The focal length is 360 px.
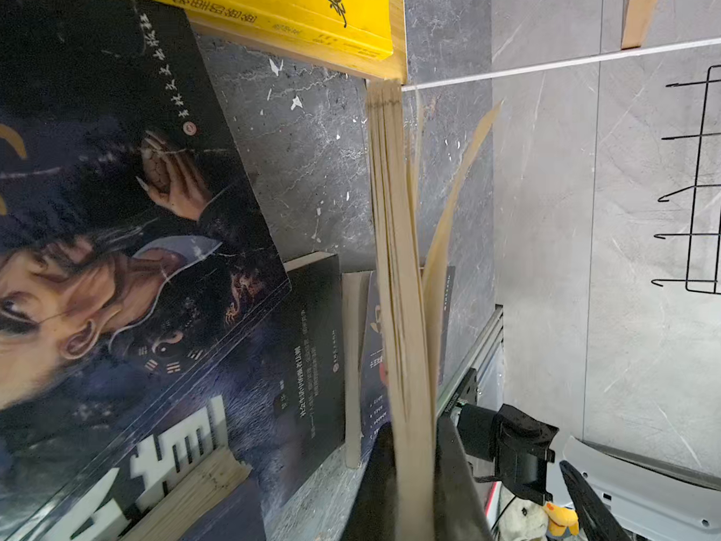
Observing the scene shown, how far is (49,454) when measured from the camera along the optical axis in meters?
0.142

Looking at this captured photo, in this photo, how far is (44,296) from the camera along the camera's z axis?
137mm

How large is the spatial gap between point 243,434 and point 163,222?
0.123 m

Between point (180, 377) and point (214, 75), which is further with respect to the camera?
point (214, 75)

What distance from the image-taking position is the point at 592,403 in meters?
0.721

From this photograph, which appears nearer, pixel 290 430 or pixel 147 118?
pixel 147 118

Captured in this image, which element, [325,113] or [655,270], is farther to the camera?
[655,270]

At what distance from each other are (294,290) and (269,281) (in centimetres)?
3.7

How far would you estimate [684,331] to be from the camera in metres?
0.576

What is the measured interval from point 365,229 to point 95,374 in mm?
214

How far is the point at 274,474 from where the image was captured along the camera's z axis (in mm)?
248

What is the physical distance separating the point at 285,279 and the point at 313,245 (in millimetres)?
66

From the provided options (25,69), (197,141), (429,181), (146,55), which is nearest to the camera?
(25,69)

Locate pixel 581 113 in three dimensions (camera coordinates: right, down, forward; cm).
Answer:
(40.7, -27.0, 59.0)

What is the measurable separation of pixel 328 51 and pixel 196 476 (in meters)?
0.220

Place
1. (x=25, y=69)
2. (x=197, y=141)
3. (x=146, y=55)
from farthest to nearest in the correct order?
(x=197, y=141), (x=146, y=55), (x=25, y=69)

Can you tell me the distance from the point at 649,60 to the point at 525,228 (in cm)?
34.1

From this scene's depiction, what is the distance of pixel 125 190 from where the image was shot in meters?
0.150

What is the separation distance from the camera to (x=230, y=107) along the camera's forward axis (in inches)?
8.29

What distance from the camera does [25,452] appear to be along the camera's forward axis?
0.452 feet

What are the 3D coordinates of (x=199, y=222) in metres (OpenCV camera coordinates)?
(-0.069, -0.021, 0.171)

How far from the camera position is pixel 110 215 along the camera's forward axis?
0.483ft

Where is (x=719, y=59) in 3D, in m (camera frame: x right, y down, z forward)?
(0.547, -0.301, 0.448)
